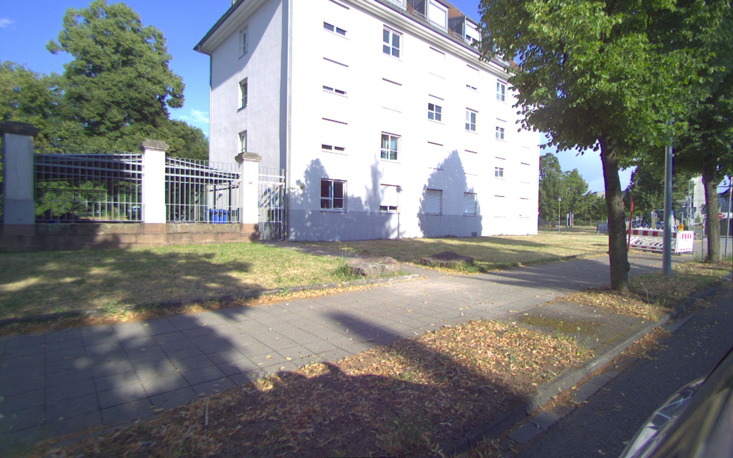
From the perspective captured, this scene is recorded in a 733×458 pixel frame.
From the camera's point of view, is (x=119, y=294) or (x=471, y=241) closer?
(x=119, y=294)

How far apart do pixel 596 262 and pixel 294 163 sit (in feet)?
39.7

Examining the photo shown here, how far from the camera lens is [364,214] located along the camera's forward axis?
19189 millimetres

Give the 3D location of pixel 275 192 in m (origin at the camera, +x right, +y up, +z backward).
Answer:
(-3.97, 1.42, -17.56)

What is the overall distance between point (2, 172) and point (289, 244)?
8656mm

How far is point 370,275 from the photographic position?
8.03 meters

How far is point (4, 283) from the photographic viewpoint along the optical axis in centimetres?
658

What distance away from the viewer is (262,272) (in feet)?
27.2

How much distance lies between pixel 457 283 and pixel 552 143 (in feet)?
10.6

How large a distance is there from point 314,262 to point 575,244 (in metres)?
15.7

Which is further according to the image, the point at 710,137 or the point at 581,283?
the point at 710,137

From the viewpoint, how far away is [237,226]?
1494 cm

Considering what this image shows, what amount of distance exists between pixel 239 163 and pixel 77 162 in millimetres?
5466

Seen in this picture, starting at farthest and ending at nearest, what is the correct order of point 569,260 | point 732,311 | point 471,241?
point 471,241 > point 569,260 > point 732,311

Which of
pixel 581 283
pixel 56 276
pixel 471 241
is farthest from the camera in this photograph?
pixel 471 241

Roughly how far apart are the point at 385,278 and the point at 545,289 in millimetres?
3188

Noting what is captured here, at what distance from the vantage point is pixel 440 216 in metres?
23.1

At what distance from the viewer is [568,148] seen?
347 inches

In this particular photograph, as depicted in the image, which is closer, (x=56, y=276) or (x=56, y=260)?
(x=56, y=276)

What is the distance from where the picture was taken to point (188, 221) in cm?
1471

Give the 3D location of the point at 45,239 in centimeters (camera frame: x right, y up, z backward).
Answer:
(-933, -41, -1118)

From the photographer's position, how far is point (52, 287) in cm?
627

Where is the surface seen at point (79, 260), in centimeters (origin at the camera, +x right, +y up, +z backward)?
(-690, -85, -929)
